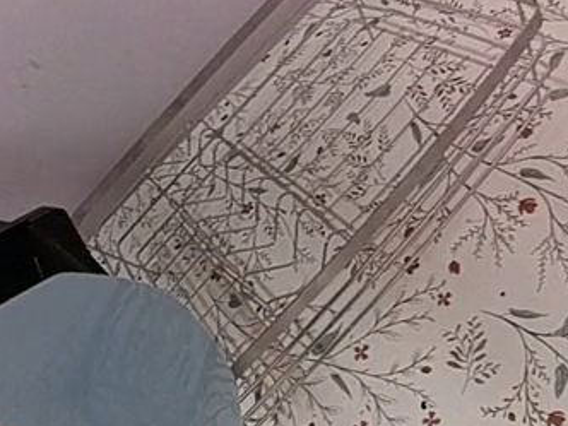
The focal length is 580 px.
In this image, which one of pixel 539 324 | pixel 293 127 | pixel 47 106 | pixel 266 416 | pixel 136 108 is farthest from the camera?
pixel 136 108

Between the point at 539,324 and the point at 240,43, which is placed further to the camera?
the point at 240,43

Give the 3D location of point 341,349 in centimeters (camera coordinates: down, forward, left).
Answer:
(10.8, 45.4, -4.6)

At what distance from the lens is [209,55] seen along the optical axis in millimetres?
780

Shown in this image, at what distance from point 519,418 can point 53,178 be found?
0.638 m

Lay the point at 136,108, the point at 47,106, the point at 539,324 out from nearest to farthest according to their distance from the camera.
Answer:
the point at 539,324, the point at 47,106, the point at 136,108

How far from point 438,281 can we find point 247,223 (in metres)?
0.226

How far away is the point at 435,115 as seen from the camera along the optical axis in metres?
0.530

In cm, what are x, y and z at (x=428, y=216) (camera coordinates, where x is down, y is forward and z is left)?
(0.3, 47.5, -12.0)

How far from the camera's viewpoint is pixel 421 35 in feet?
1.970

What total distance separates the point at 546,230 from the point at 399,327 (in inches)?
5.26

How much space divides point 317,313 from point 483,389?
0.527 ft

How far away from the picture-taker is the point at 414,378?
15.96 inches

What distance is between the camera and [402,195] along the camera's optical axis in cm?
48.7

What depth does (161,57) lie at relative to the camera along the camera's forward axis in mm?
745

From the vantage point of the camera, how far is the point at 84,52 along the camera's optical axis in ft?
2.264

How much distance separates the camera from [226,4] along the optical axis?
29.81 inches

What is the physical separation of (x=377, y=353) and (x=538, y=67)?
290 millimetres

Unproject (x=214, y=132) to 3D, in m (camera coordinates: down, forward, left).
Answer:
(-0.101, 0.724, 0.086)

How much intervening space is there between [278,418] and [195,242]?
0.790ft

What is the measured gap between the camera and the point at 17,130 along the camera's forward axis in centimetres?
68.9

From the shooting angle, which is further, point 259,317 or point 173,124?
point 173,124

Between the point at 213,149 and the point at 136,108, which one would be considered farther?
the point at 136,108
